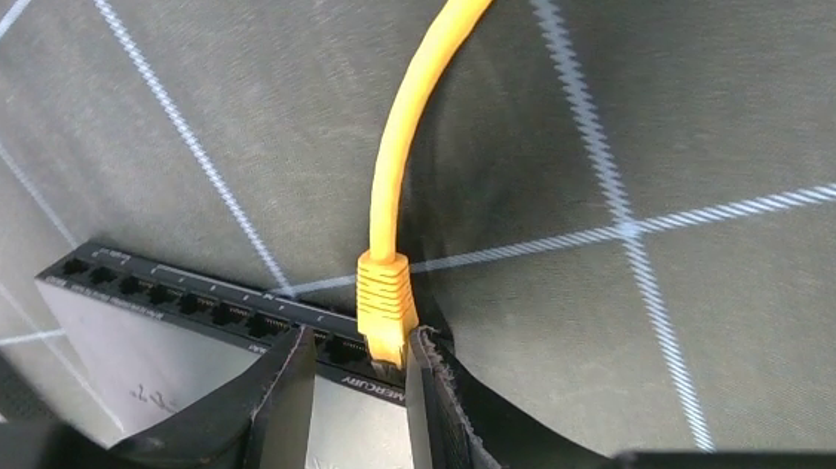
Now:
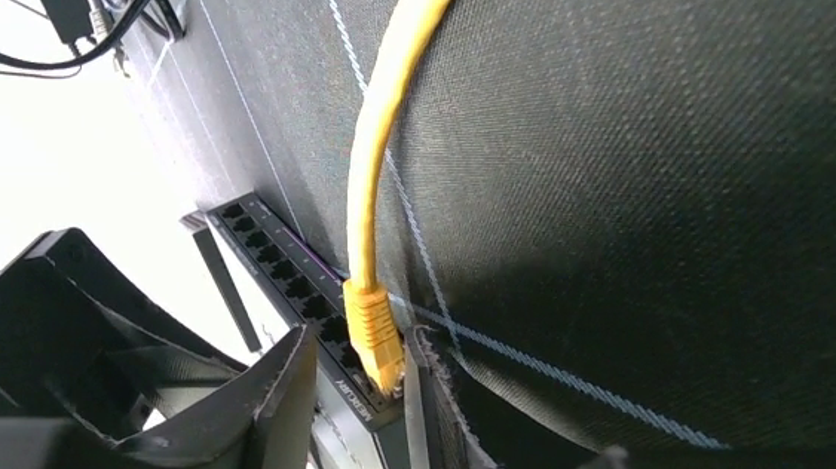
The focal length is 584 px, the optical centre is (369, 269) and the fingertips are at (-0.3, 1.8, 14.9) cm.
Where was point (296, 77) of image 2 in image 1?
[106, 143]
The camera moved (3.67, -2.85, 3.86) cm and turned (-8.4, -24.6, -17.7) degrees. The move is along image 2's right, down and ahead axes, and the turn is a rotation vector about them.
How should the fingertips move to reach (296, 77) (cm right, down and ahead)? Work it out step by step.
Same point in image 1: (106, 143)
Lens distortion: small
Without the rotation = (106, 143) rotated by (8.4, 24.6, 17.7) degrees = (425, 28)
Shift in x = 425 - 296 = 129 px
Pixels from centre = 425 - 369 = 56 px
Depth = (focal length * move right - pixels from centre * move ahead) / shift = (584 * 3.67 - 56 * 3.86) / 129 = (2143.28 - 216.16) / 129 = 1927.12 / 129 = 14.9 cm
Right of the camera = (x - centre x) * depth / focal length = (296 - 369) * 14.9 / 584 = -1.9 cm
Down from the camera = (y - centre y) * depth / focal length = (77 - 269) * 14.9 / 584 = -4.9 cm
From the fingertips = (right, down, depth) - fingertips = (-1.9, -4.9, 14.9) - (-0.3, 1.8, 14.9) = (-1.6, -6.7, 0.0) cm
Is that point where the fingertips would close? no
